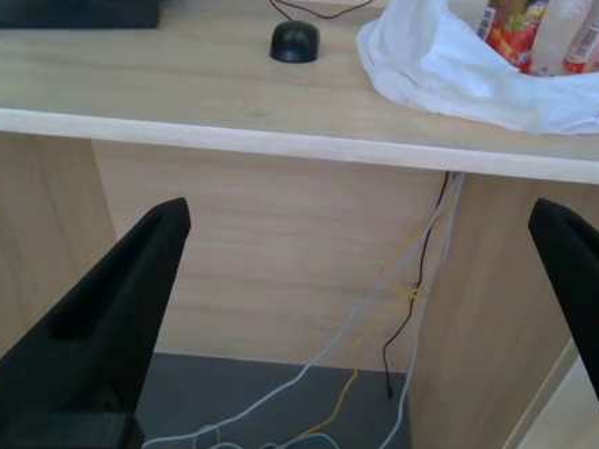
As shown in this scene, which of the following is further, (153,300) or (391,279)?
(391,279)

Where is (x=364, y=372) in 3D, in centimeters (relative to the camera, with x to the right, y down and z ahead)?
(17.4, 40.4, 119.1)

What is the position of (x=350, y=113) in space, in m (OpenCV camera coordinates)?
(0.041, -0.090, 0.365)

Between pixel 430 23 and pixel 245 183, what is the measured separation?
0.61 m

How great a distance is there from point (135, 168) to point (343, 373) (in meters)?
0.73

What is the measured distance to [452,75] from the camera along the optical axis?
0.30 meters

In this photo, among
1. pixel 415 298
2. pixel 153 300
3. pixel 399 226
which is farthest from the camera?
pixel 415 298

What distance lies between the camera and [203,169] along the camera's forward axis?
2.895 feet

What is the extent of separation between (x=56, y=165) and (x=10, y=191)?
4.08 inches

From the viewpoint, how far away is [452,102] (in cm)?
34.3

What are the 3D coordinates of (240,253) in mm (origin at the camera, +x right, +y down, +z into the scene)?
(-134, 68, 1009)

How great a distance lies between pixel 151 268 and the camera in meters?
0.10

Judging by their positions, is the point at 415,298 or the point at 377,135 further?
the point at 415,298

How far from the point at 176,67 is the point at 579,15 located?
397 millimetres

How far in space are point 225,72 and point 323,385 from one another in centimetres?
93.7

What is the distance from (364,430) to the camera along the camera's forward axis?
1085 mm

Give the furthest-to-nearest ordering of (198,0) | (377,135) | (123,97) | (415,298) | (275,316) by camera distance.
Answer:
1. (275,316)
2. (415,298)
3. (198,0)
4. (123,97)
5. (377,135)

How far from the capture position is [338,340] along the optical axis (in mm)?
1142

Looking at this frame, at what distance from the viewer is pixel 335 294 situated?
1.05 metres

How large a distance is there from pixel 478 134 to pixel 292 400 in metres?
0.96

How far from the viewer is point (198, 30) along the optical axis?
0.53m

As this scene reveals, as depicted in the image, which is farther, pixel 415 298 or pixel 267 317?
pixel 267 317

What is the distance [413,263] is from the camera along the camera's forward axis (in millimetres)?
948
